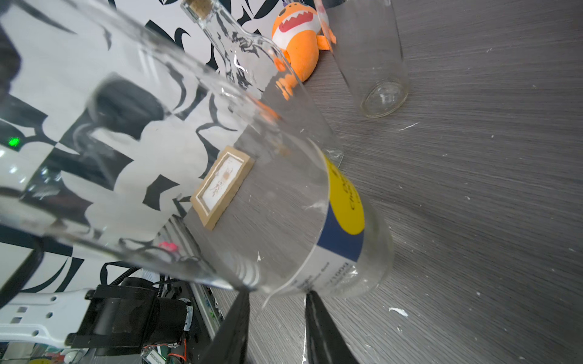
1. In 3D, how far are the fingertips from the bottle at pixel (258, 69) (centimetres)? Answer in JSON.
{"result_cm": 19.1}
